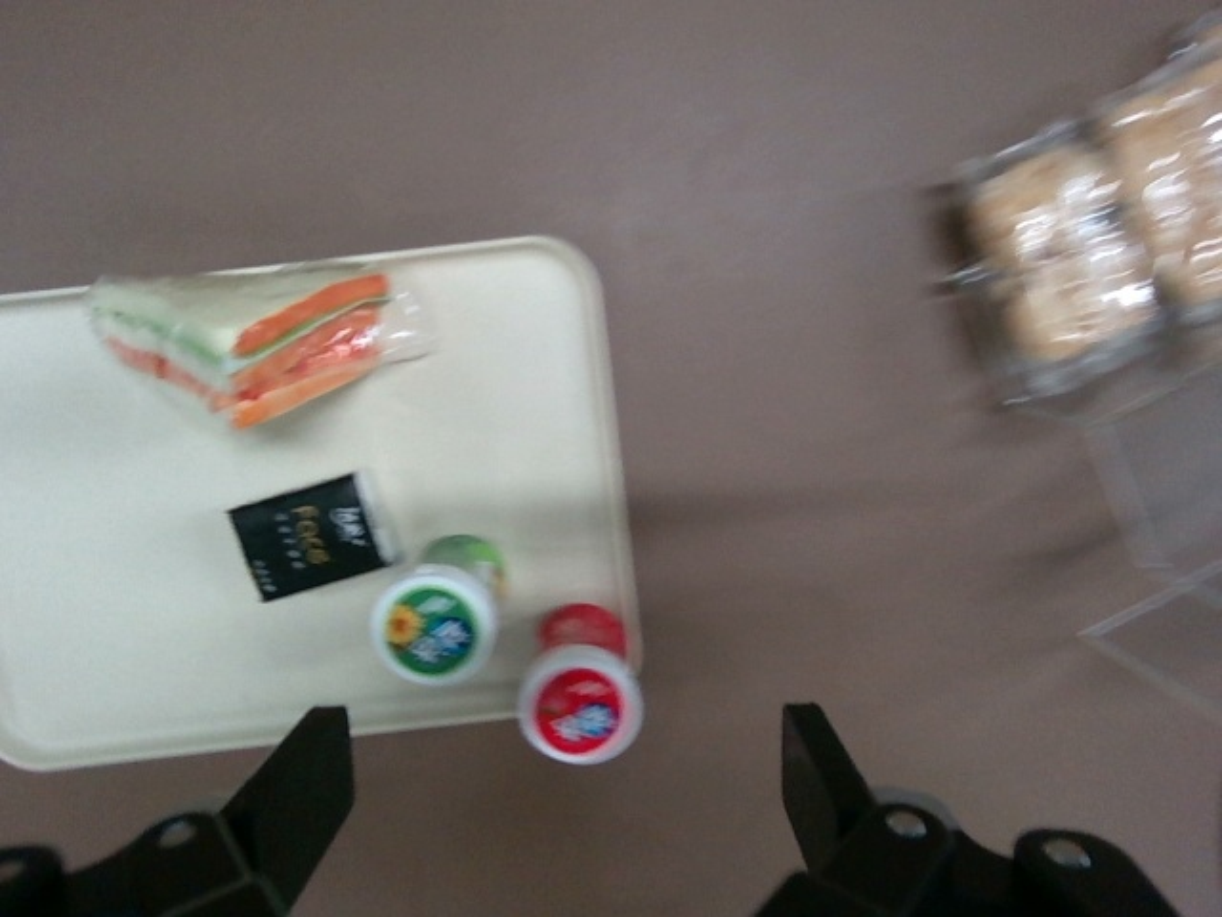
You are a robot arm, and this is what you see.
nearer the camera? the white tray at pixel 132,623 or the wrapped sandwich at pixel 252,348 the wrapped sandwich
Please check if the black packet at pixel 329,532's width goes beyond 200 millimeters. no
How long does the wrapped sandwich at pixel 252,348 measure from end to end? 151 millimeters
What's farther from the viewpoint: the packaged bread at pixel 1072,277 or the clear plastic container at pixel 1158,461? the clear plastic container
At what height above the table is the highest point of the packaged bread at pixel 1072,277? 58 millimeters
